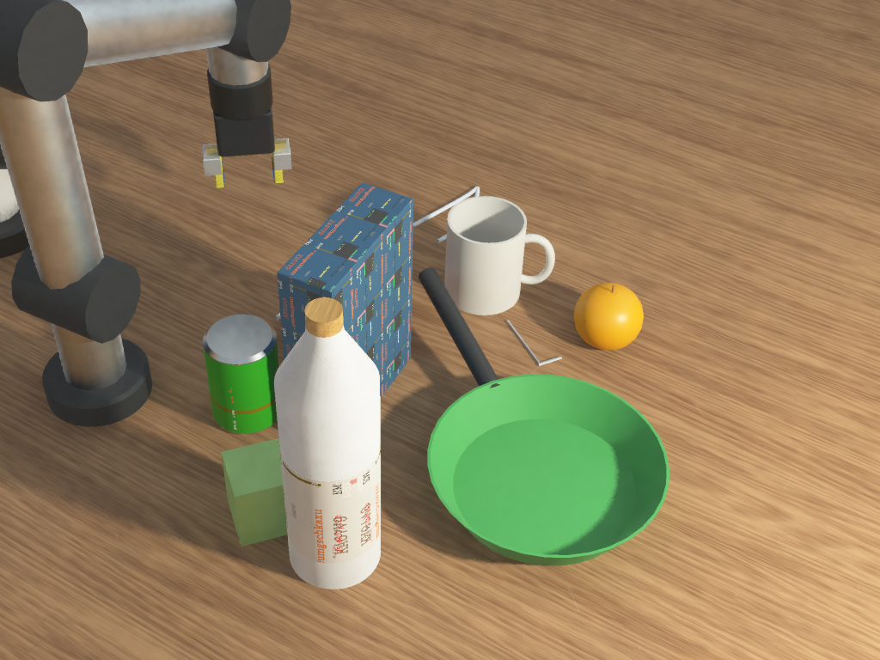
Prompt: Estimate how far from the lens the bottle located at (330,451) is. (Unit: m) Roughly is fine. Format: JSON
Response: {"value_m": 1.0}

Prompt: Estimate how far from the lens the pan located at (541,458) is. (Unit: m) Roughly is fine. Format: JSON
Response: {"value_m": 1.3}

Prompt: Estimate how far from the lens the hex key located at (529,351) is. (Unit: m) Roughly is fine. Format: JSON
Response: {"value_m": 1.4}

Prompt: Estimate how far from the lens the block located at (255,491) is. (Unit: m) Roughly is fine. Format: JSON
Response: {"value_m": 1.1}

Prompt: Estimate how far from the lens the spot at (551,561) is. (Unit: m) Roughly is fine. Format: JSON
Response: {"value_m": 1.1}

